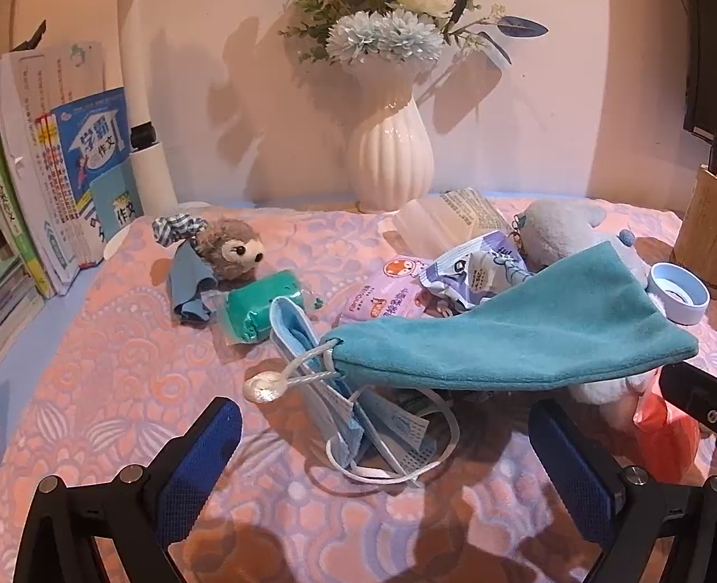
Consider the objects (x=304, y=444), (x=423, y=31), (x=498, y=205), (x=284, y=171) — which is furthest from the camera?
(x=284, y=171)

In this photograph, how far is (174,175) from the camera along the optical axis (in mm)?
431

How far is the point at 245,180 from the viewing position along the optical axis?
0.442m

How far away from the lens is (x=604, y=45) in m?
0.293

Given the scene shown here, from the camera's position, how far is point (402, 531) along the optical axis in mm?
117

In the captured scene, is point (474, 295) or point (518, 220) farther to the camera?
point (518, 220)

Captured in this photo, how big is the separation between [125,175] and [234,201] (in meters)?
0.176

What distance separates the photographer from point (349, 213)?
35.9 centimetres

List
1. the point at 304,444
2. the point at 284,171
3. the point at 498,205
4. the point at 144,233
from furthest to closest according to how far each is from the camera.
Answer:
the point at 284,171
the point at 498,205
the point at 144,233
the point at 304,444

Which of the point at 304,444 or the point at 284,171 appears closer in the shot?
the point at 304,444

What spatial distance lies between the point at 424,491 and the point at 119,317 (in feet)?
0.832

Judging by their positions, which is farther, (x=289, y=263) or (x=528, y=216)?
(x=289, y=263)

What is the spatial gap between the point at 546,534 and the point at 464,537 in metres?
0.037

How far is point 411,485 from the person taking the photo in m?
0.135

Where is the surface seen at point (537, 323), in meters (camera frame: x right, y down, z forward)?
(0.070, 0.012, 0.122)

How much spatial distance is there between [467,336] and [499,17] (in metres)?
0.393

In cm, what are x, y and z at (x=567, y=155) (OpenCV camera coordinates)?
(29.4, -19.8, 40.2)

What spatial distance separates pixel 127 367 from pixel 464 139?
438 mm

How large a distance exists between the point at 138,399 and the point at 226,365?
0.063 m

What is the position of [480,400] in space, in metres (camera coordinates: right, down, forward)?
(0.064, 0.058, 0.168)

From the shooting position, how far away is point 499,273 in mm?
197

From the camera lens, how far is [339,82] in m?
0.367

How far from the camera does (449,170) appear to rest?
16.98 inches
